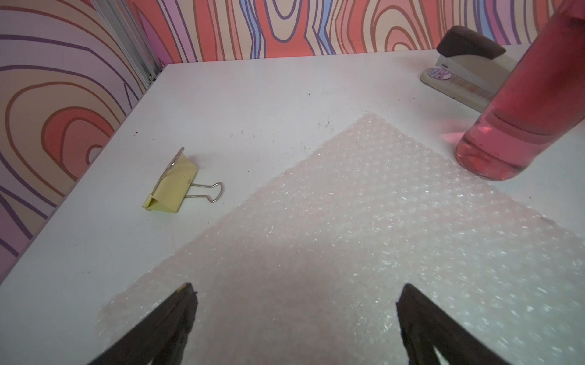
Question: Has point <374, 84> got more than 540mm of space between it and the camera?
Options: No | Yes
Answer: No

Question: What is the direct line distance between point <111, 227> and point <292, 16>?
Options: 611mm | 391mm | 1496mm | 956mm
Answer: 391mm

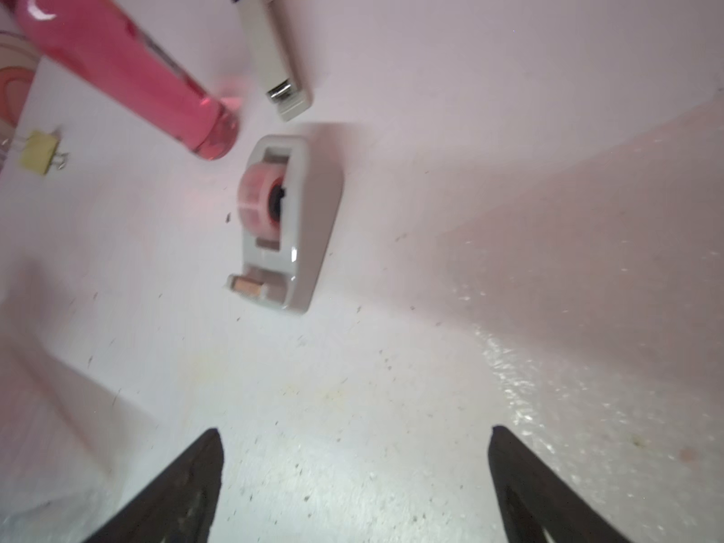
Question: Has point <86, 367> got more than 700mm of space between it and the camera?
Options: No | Yes
Answer: No

Question: What is the direct line distance between point <616, 493> and point <507, 506>?
Options: 604mm | 279mm | 129mm
Answer: 129mm

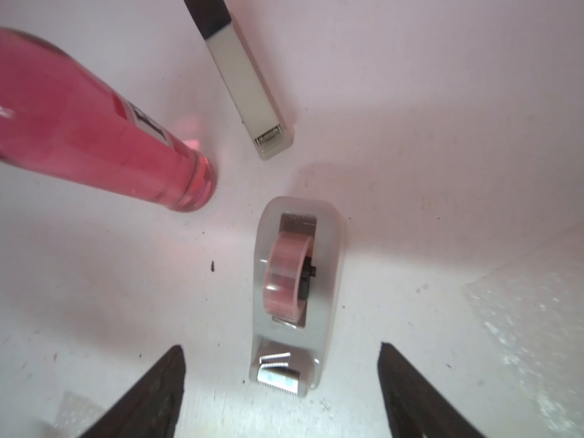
Question: Has point <2, 400> got more than 100mm of space between it and the camera?
Options: No | Yes
Answer: Yes

Question: What is the direct line distance between point <199, 181> and point <403, 239>?
Options: 349mm | 168mm | 726mm
Answer: 168mm

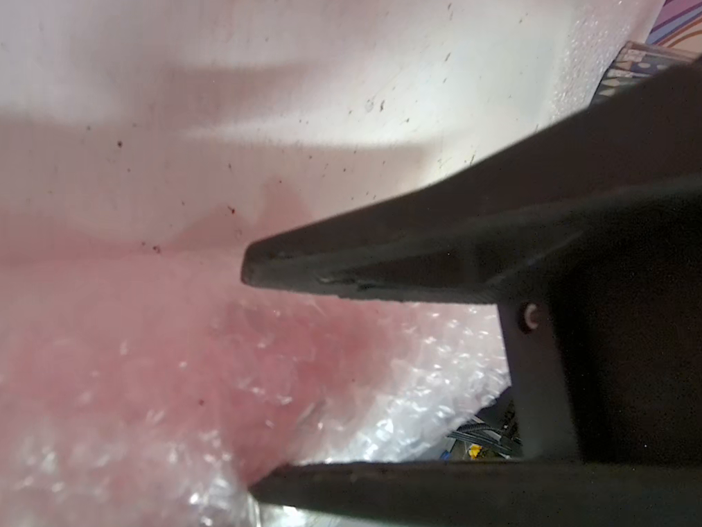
Question: Has point <221, 96> got more than 40mm of space between it and the camera?
Options: No | Yes
Answer: Yes

Question: What is the direct line distance between point <237, 508> and point <346, 139>?
Options: 189mm | 113mm
Answer: 113mm

